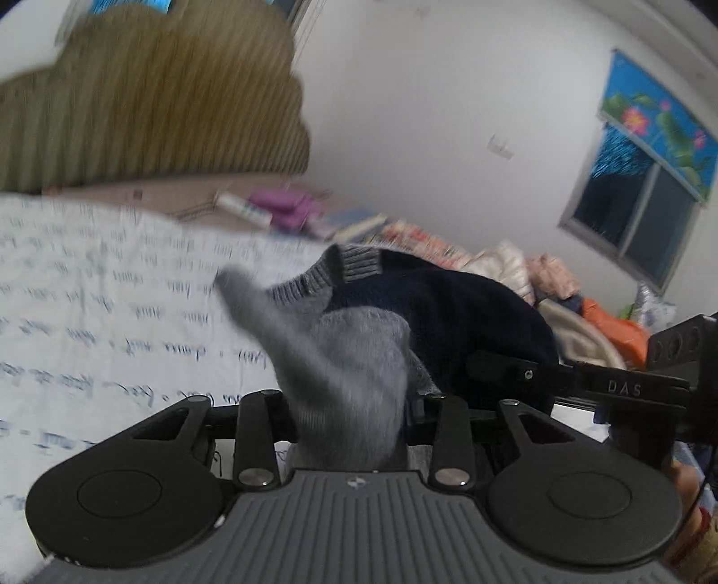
Prompt: How far away from the viewer does pixel (175, 85) sit?
Response: 80.5 cm

Prompt: What depth does the camera see the bed sheet seen at (90, 315) at?
Response: 29.4 cm

Prompt: Please tell me the depth of pixel (421, 227) as seen from the camera.
Response: 211.2 cm

Prompt: which one is more distant pixel (341, 27) or pixel (418, 552)
Response: Pixel (341, 27)

